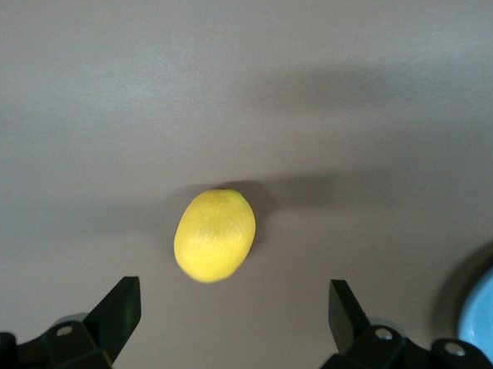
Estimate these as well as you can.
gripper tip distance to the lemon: 0.08 m.
